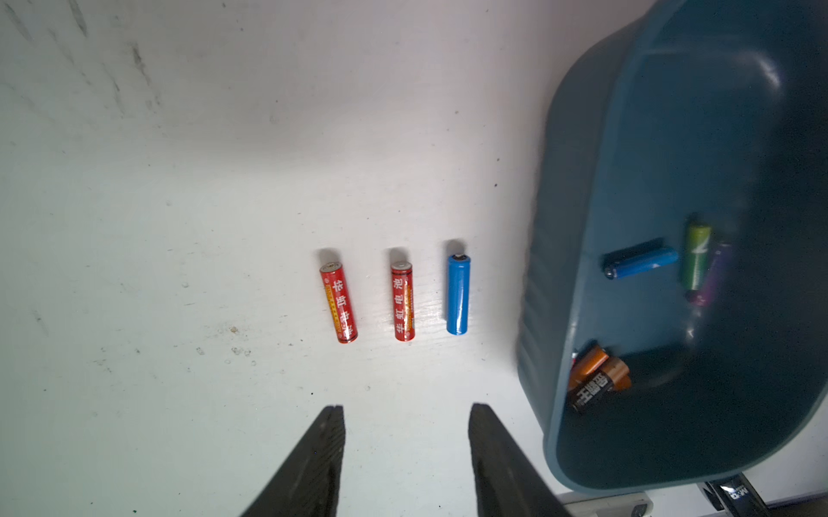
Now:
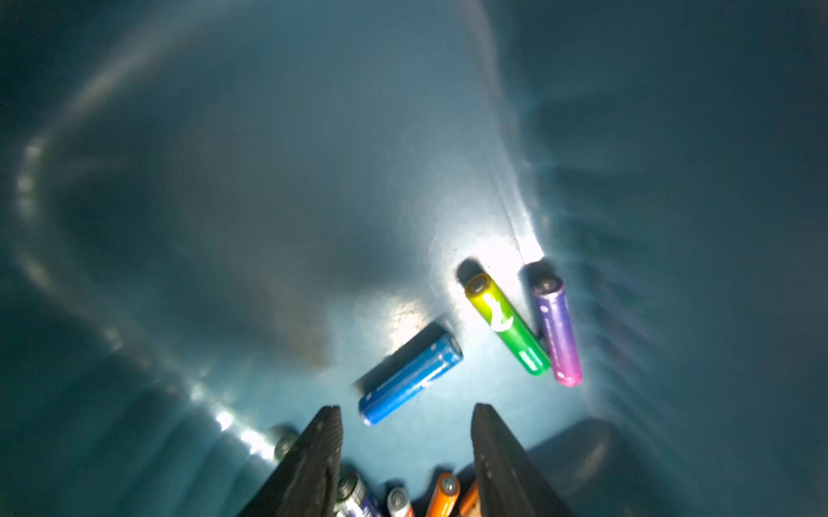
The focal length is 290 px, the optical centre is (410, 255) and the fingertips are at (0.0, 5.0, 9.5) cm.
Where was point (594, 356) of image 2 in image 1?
[721, 298]
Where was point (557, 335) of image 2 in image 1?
[715, 271]
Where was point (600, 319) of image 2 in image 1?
[736, 273]
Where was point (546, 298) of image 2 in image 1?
[723, 246]
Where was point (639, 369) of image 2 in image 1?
[739, 318]
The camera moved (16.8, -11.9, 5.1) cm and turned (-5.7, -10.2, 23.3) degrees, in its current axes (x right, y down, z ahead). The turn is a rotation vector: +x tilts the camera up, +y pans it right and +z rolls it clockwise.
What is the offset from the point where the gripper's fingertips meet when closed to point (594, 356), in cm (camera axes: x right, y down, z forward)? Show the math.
Match in image 1: (721, 298)
Lens distortion: small
Corrected for the turn = (721, 298) rotated by (5.7, 10.2, -23.3) degrees = (847, 104)
Disparity in x = 847 - 594 = 253 px
Pixels from centre = 847 - 410 = 437 px
Depth = (focal length × move right - pixels from centre × move ahead) / disparity = (290 × 16.8 - 437 × 5.1) / 253 = (4872 - 2228.7) / 253 = 2643.3 / 253 = 10.4 cm
Right of the camera ≈ 6.6 cm
Down from the camera ≈ 3.4 cm
Offset = (right, down, depth) - fingertips = (6.6, 3.4, 10.4) - (0.0, 5.0, 9.5) = (6.6, -1.6, 0.9) cm
Between the fingers? no
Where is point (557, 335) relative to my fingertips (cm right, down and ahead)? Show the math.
Match in image 1: (715, 271)
Lens distortion: small
Corrected for the turn = (715, 271) rotated by (5.7, 10.2, -23.3) degrees = (827, 75)
Disparity in x = 827 - 557 = 270 px
Pixels from centre = 827 - 410 = 417 px
Depth = (focal length × move right - pixels from centre × move ahead) / disparity = (290 × 16.8 - 417 × 5.1) / 270 = (4872 - 2126.7) / 270 = 2745.3 / 270 = 10.2 cm
Right of the camera ≈ 5.2 cm
Down from the camera ≈ 2.6 cm
Offset = (right, down, depth) - fingertips = (5.2, 2.6, 10.2) - (0.0, 5.0, 9.5) = (5.2, -2.4, 0.7) cm
Between the fingers? no
